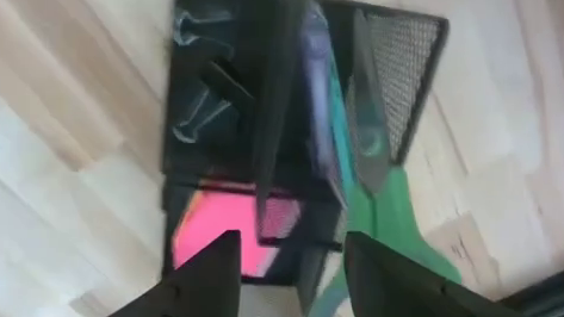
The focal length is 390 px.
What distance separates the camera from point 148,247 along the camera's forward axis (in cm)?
28.0

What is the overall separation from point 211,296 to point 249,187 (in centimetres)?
19.3

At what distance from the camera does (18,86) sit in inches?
8.84

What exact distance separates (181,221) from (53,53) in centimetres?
13.2

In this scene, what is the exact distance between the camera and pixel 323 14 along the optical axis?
0.22 metres

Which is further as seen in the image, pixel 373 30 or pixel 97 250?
pixel 97 250

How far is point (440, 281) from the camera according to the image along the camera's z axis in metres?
0.07

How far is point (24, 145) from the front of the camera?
23.9cm

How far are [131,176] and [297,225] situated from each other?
0.392ft

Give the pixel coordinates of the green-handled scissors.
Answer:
(382,188)

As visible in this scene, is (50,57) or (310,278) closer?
(50,57)

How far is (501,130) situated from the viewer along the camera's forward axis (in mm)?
279

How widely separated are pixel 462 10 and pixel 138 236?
259mm

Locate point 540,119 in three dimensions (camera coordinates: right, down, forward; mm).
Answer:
(178, -26, 279)

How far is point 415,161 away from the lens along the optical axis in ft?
0.92

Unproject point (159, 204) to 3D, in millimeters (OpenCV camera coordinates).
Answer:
(-87, 33, 268)

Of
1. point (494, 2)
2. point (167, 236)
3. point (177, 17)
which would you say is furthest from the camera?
point (167, 236)

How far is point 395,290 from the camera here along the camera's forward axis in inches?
3.00
